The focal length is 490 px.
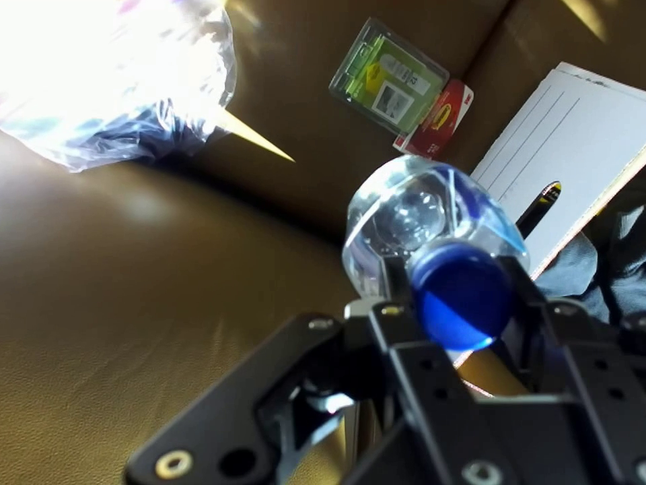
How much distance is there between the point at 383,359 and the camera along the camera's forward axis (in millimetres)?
110

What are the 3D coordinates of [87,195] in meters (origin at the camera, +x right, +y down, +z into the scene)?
(-0.223, -0.045, 0.493)

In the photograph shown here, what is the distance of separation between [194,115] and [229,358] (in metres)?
0.301

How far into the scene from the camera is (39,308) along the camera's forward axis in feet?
1.279

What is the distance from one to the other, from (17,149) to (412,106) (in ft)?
1.397

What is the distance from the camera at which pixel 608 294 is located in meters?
0.502

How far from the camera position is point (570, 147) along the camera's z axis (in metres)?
0.473

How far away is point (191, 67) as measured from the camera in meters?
0.554

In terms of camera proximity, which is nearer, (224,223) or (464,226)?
(464,226)

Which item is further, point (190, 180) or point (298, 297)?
point (190, 180)

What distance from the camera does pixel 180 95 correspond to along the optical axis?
0.563 meters

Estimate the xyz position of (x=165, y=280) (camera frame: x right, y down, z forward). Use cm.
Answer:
(-14.2, 3.5, 46.2)

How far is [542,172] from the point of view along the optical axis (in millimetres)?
500

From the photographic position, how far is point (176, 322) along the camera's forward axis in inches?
17.11

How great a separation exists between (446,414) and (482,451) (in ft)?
0.037

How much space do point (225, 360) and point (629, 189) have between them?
432 mm

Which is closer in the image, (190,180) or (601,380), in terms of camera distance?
(601,380)
